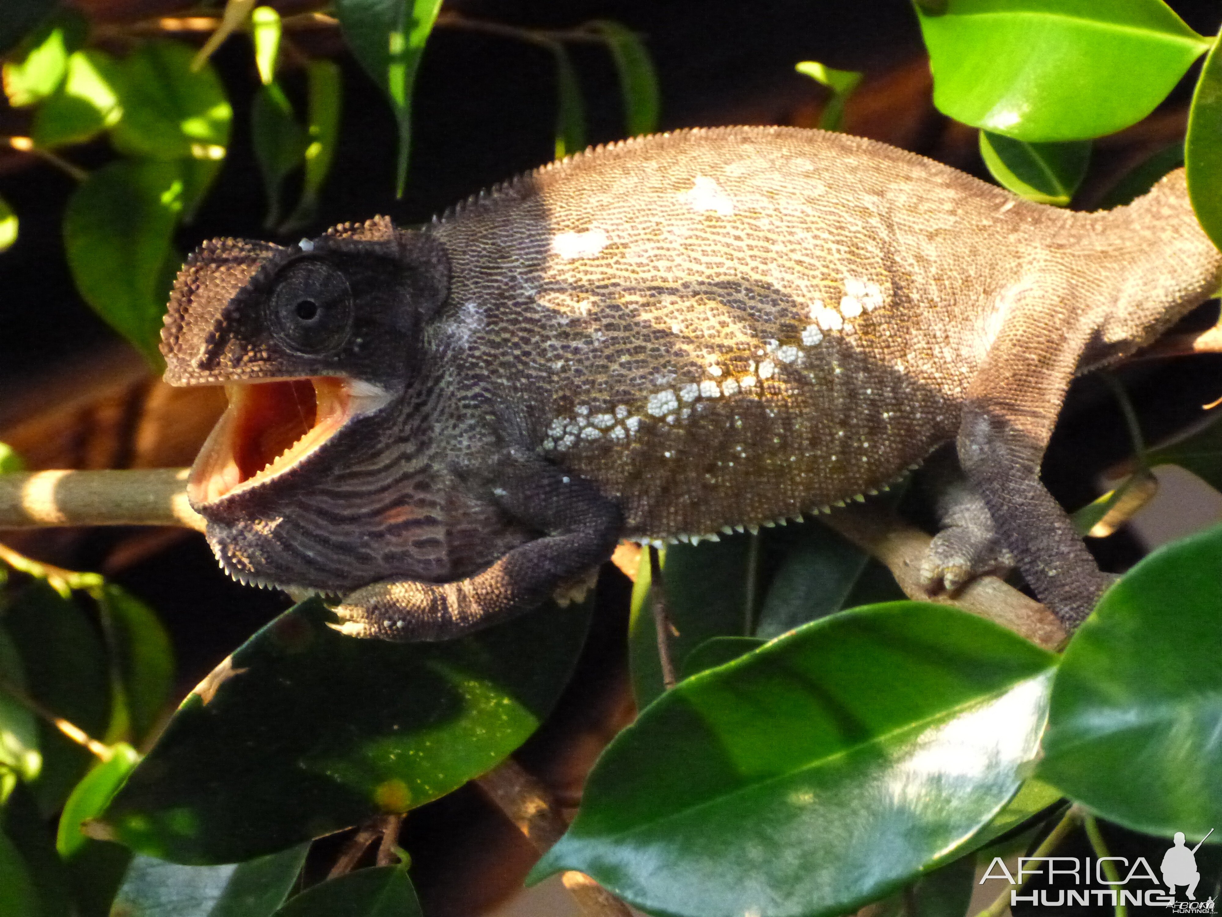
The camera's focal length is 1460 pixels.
(1) The glossy dark green leaf at pixel (x=336, y=733) and the surface at (x=869, y=3): which one is nearer to the camera?
A: the surface at (x=869, y=3) B: the glossy dark green leaf at pixel (x=336, y=733)
Solution: B
(2) If I'm looking through this camera, how far away is the surface at (x=476, y=367)?
A: 298 millimetres B: 165 millimetres
Solution: B
(3) Between the surface at (x=815, y=680) and the surface at (x=17, y=293), which is nearer the lens?
A: the surface at (x=815, y=680) B: the surface at (x=17, y=293)
Solution: A
(4) Next, the distance between the surface at (x=476, y=367) and the glossy dark green leaf at pixel (x=336, y=733).
A: 18 millimetres B: 29 millimetres C: 12 millimetres D: 45 millimetres
Solution: D
